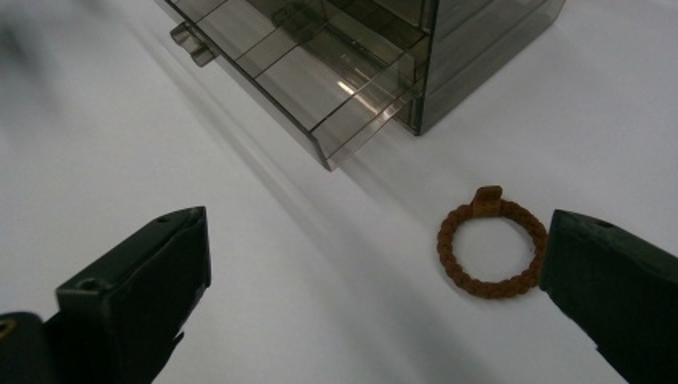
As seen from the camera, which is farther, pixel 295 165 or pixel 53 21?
pixel 53 21

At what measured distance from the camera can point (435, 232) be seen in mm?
183

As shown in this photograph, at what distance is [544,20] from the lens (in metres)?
0.222

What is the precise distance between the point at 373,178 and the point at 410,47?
0.244 feet

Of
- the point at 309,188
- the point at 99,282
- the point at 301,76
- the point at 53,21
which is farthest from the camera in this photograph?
the point at 53,21

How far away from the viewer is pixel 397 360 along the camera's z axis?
0.160 m

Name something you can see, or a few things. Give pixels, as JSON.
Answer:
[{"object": "braided brown ring", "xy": [491, 248]}]

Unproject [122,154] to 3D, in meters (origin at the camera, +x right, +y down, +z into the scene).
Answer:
(-0.148, -0.026, 0.237)

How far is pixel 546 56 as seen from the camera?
0.224m

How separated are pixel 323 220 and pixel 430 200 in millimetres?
60

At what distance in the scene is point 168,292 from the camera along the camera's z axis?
6.1 centimetres

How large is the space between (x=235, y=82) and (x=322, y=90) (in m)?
0.066

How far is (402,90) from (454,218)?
7.0 centimetres

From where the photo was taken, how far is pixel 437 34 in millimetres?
146

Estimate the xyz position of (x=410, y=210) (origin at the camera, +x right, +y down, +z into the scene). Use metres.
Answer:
(0.039, 0.010, 0.190)

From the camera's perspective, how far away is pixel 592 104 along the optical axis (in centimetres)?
20.4

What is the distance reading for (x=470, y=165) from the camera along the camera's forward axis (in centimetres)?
19.7

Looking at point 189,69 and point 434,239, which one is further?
point 189,69
